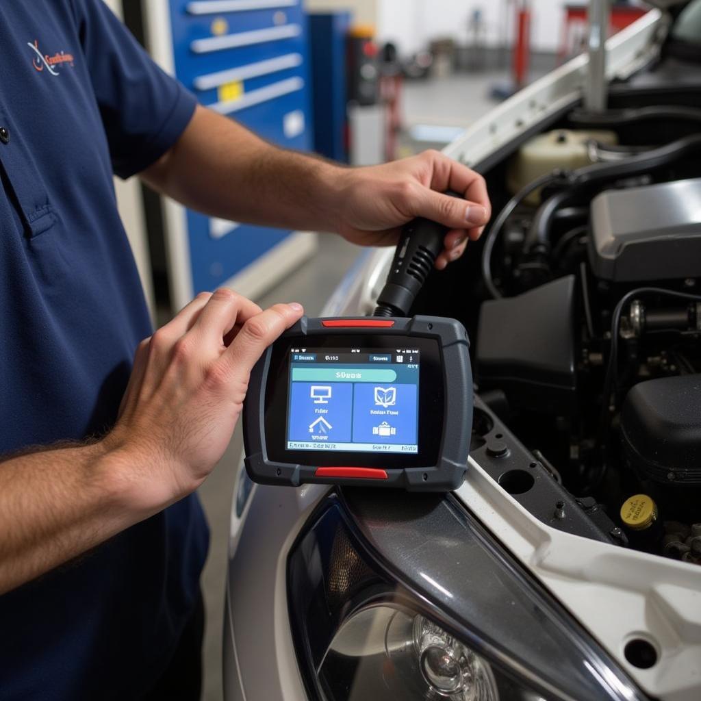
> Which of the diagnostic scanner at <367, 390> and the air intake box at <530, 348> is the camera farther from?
The air intake box
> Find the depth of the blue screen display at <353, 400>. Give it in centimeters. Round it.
93 cm
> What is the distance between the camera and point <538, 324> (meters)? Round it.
1.10 m
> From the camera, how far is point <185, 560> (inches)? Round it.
47 in
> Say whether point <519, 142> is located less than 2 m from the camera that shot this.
Yep
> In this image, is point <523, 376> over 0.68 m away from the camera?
Yep
